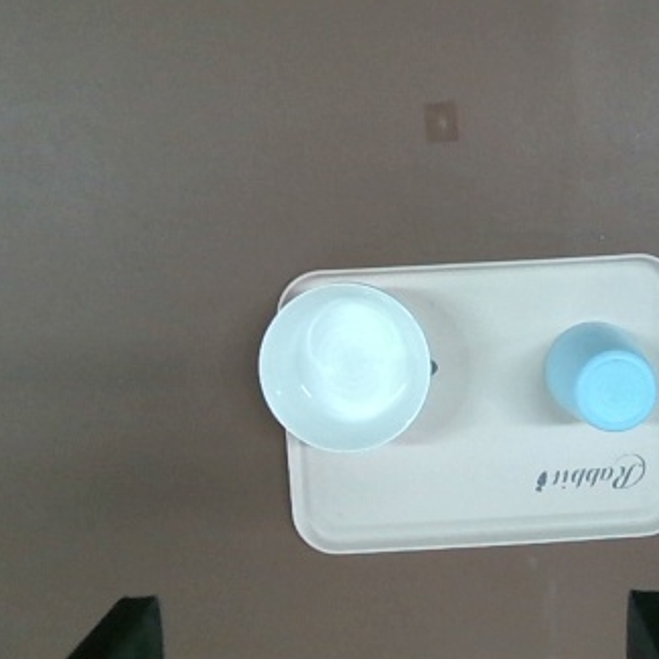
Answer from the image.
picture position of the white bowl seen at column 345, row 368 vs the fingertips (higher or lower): higher
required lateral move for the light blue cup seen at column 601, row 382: right
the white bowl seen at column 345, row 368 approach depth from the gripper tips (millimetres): 417
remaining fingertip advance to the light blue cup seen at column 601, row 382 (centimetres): 33.5
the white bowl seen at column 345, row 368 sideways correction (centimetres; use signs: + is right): -6.6
